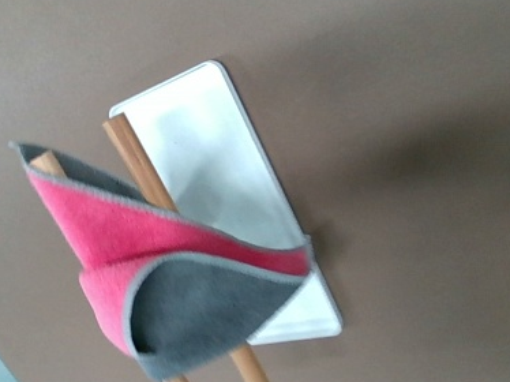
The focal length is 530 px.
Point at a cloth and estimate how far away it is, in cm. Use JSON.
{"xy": [179, 292], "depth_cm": 31.4}
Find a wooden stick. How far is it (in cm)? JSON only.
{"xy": [117, 126], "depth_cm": 29.6}
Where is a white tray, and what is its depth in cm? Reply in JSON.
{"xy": [191, 123], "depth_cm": 39.2}
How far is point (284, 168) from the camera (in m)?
0.383
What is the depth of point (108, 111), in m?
0.420
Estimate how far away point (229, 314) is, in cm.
32.4
